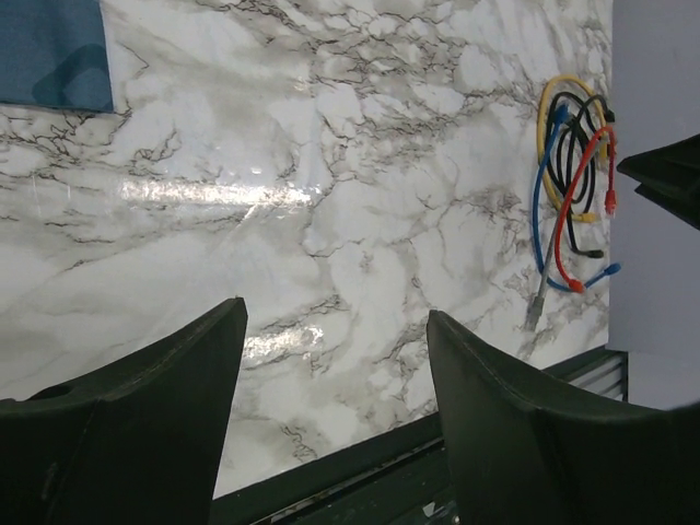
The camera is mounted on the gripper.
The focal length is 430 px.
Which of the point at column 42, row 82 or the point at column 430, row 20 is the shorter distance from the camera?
the point at column 42, row 82
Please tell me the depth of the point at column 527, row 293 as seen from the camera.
50.7 cm
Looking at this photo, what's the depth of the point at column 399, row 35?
35.4 cm
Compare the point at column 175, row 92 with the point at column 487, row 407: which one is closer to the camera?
the point at column 487, row 407
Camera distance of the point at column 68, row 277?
20.6 cm
